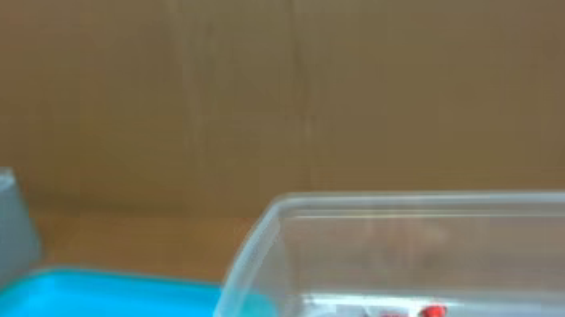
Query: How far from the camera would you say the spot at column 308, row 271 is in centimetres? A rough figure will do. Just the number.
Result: 47
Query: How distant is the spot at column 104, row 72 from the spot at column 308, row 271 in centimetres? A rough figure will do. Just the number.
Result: 39
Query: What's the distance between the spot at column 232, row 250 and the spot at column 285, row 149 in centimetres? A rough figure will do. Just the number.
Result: 14
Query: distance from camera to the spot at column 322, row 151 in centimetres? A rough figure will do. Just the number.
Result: 64
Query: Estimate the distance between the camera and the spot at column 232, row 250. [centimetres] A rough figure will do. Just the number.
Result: 60
